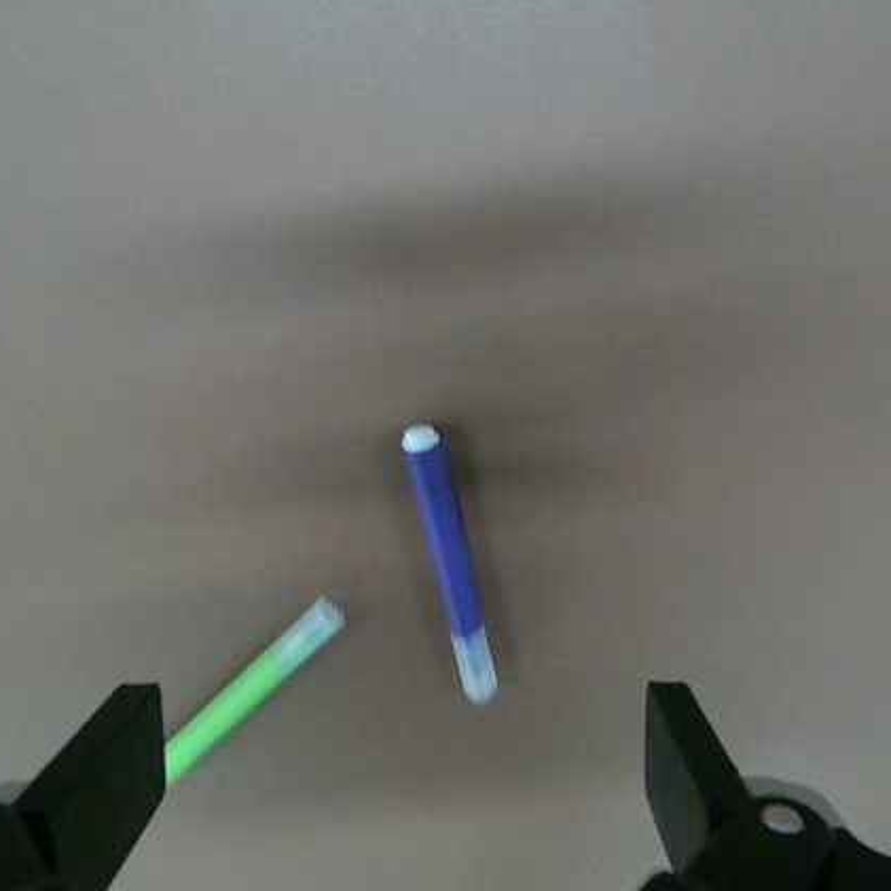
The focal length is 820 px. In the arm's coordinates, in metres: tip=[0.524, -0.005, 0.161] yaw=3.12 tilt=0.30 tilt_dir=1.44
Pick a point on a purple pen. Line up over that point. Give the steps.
Purple pen: pixel (424, 451)
Where the gripper would land: (444, 382)
Offset right in the image ~ -0.008 m
Offset up in the image ~ -0.026 m
Image right, in the arm's axes = (cos(yaw), sin(yaw)) = (cos(3.12), sin(3.12)) = (-1.000, 0.022)
Image up, in the arm's axes = (-sin(yaw), cos(yaw)) = (-0.022, -1.000)
Move = offset right * image right + offset up * image up = -0.008 * (-1.000, 0.022) + (-0.026) * (-0.022, -1.000) = (0.009, 0.026) m
Target = tip + move = (0.524, -0.005) + (0.009, 0.026) = (0.533, 0.021) m
Distance to move = sqrt(0.009**2 + 0.026**2) = 0.028 m
Lined up already (within 0.02 m)? 0.028 >= 0.02, so no
